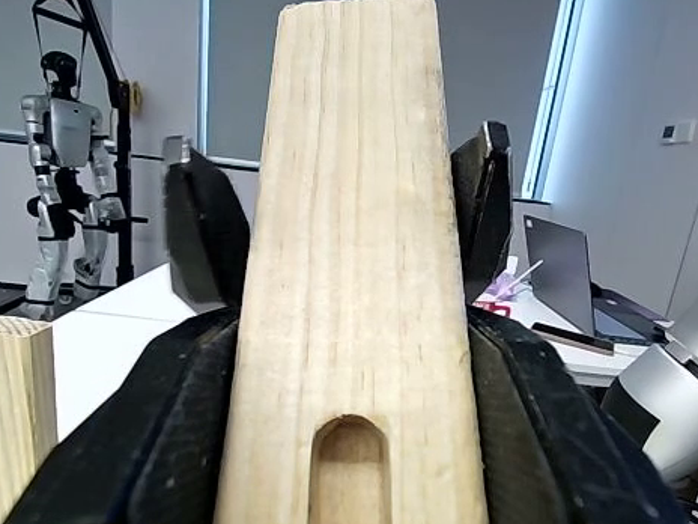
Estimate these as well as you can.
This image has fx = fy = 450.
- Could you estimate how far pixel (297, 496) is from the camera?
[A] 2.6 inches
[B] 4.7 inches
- A
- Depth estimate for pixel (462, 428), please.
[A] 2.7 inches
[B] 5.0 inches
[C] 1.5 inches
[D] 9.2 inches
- A
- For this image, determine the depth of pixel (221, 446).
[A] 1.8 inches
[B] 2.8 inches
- B
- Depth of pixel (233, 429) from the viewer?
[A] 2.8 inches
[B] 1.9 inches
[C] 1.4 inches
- A
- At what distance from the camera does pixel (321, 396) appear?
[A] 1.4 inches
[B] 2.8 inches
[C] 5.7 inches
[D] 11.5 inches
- B
